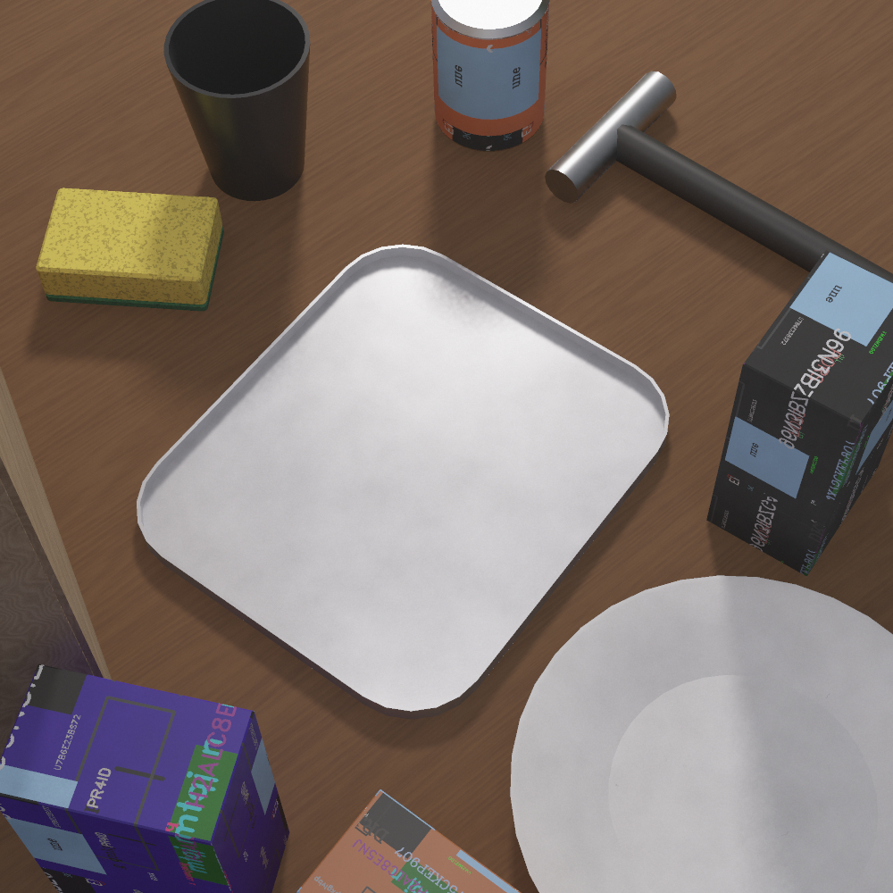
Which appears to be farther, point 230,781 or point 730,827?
point 730,827

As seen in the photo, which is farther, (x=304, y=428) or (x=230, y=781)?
(x=304, y=428)

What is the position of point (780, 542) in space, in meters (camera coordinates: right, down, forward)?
(0.186, 0.053, 0.929)

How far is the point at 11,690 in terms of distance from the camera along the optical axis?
2.560 ft

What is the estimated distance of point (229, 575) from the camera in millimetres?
943

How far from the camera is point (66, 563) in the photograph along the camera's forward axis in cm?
89.2

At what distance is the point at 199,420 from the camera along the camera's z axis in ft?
3.245

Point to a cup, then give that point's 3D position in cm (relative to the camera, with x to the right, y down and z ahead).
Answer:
(244,61), at (-13.1, -24.9, 107.7)

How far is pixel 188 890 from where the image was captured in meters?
0.771

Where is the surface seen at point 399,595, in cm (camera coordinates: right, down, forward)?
(-2.6, 8.3, 93.5)

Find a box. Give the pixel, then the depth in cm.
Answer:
(809,415), 82.4 cm

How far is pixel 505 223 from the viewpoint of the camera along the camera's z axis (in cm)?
107.9

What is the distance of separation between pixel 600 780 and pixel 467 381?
26.3 cm

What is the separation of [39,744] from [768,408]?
388 mm

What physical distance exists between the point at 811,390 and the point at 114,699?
36.3 centimetres

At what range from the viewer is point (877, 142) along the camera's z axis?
111.0 cm

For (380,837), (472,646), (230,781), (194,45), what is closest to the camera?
(230,781)

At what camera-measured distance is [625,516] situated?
96.2 centimetres

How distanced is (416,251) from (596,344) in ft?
0.439
